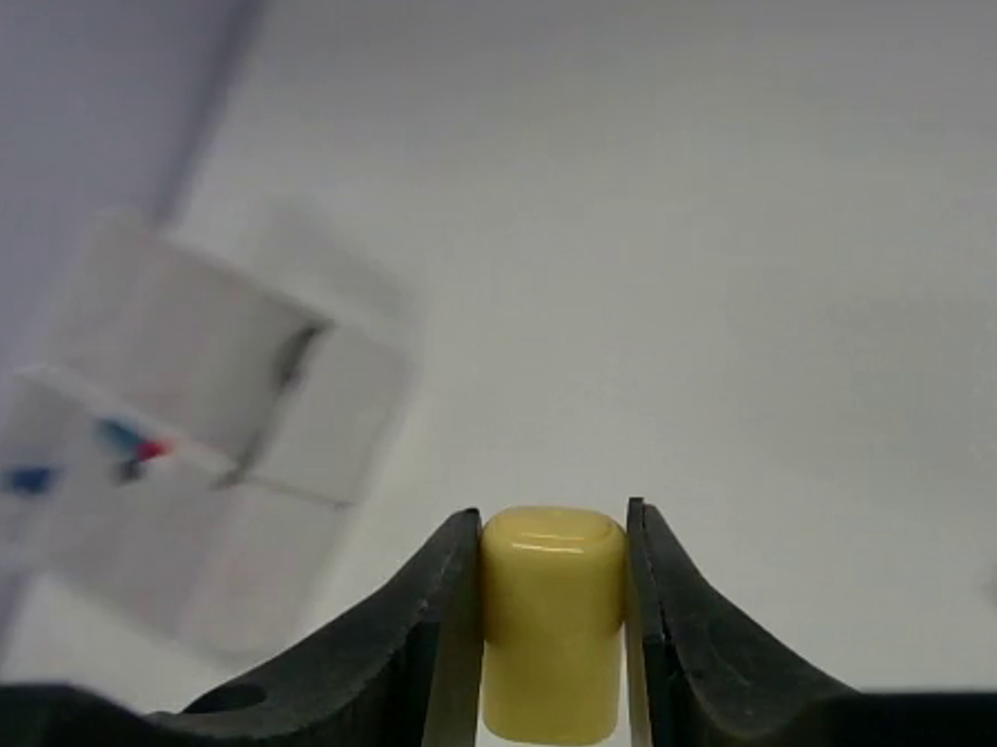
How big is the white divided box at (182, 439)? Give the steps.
Actual span: about 18.4 cm
Edges: (105, 601), (258, 284)
Span in pixels = sqrt((258 - 105)^2 + (601 - 284)^2) = 352 px
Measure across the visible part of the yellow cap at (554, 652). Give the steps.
Actual span: about 3.9 cm
Edges: (554, 509), (554, 743)
Span in pixels = 743 - 509 = 234 px
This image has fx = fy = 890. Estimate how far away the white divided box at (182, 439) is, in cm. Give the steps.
Depth = focal length * actual span / span in pixels = 890 * 18.4 / 352 = 46.5 cm
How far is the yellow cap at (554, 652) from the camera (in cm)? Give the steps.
Depth = focal length * actual span / span in pixels = 890 * 3.9 / 234 = 14.8 cm
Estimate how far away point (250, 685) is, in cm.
7.8
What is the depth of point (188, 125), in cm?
71.2
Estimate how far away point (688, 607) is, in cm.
9.8
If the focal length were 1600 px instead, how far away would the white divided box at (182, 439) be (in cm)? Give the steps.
Depth = focal length * actual span / span in pixels = 1600 * 18.4 / 352 = 83.6 cm
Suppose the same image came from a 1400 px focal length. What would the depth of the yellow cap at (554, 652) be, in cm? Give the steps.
Depth = focal length * actual span / span in pixels = 1400 * 3.9 / 234 = 23.3 cm
